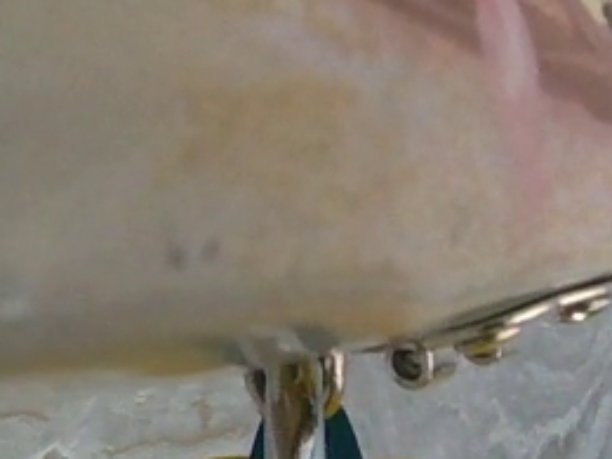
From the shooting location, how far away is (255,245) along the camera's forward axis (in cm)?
5.5

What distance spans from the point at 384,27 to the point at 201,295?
2.4 centimetres

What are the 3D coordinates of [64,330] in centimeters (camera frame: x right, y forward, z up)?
(-1.2, 4.7, -0.5)

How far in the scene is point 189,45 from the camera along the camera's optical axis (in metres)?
0.05

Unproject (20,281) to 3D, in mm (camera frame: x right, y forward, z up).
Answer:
(-14, 45, -3)

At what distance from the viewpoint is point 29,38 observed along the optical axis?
0.04 meters

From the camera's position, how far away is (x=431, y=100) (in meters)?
0.07

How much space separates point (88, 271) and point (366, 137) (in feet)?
0.07

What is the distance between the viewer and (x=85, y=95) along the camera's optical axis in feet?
0.15

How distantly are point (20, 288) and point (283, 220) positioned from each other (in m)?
0.02

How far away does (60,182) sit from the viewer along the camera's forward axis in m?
0.05

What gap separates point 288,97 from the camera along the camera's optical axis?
0.186 feet

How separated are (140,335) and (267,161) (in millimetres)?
13

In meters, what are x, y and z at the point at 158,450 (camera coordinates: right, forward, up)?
(-0.032, 0.205, -0.048)

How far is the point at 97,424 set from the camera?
7.44 inches

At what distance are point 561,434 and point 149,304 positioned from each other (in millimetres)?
408

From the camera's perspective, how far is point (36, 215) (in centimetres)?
4.6
